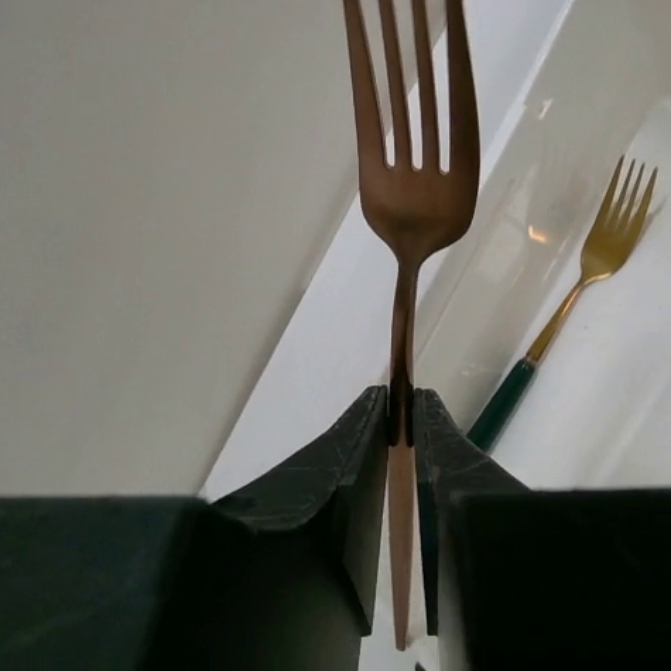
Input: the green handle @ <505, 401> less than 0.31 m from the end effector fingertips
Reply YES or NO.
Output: YES
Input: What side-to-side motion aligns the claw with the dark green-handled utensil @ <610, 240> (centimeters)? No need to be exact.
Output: 10 cm right
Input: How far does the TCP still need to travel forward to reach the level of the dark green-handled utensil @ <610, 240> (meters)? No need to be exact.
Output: 0.13 m
